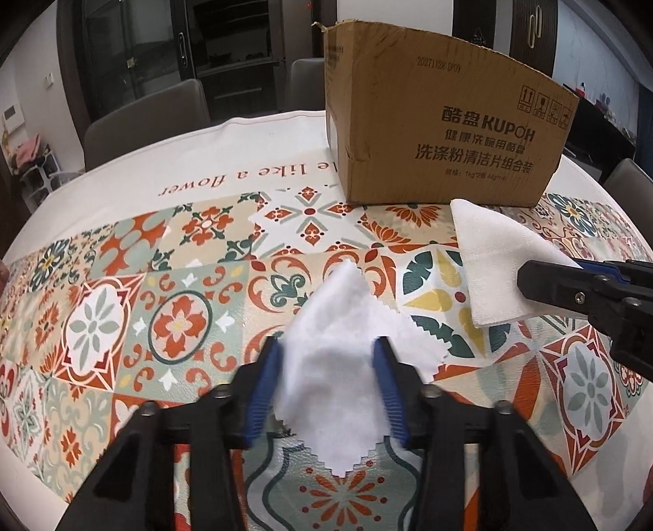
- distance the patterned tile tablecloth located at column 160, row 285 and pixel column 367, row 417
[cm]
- Best guess: 16.4 cm.
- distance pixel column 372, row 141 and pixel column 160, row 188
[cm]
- Best guess: 25.9 cm.
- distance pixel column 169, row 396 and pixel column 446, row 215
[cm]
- Best guess: 24.5 cm.
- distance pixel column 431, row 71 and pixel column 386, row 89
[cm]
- Best guess: 3.5 cm.
